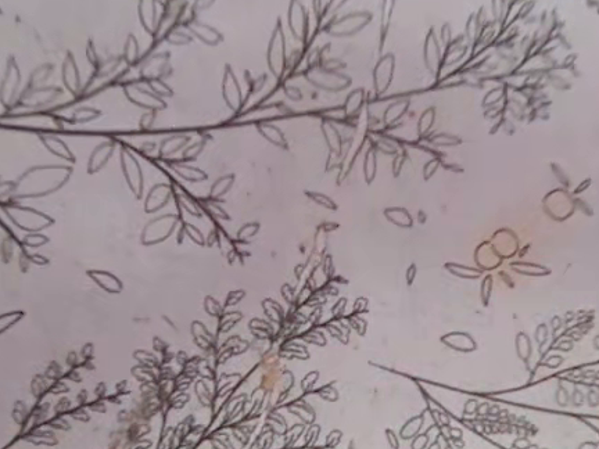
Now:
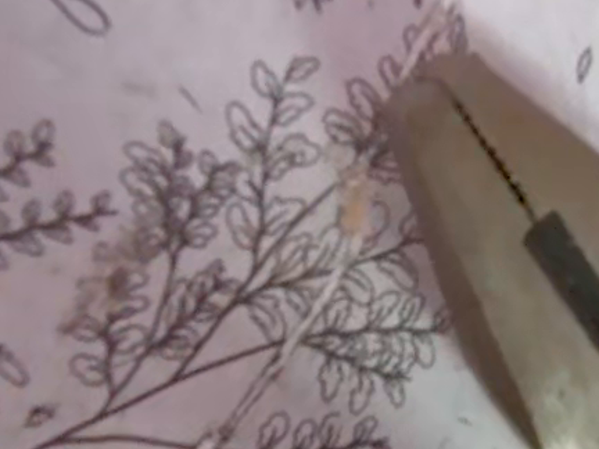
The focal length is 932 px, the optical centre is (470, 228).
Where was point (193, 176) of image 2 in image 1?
[173, 366]
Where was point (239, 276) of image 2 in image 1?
[203, 423]
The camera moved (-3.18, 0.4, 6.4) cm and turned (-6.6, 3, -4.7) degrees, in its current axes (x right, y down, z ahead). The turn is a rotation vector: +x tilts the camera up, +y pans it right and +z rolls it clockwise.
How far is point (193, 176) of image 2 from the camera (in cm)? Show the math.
Match in image 1: (173, 366)
Lens distortion: small, but non-square pixels can throw off triangulation
Estimated depth ≈ 9.1 cm
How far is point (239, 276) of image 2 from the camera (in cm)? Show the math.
Match in image 1: (203, 423)
Lens distortion: small, but non-square pixels can throw off triangulation
Estimated depth ≈ 9.3 cm
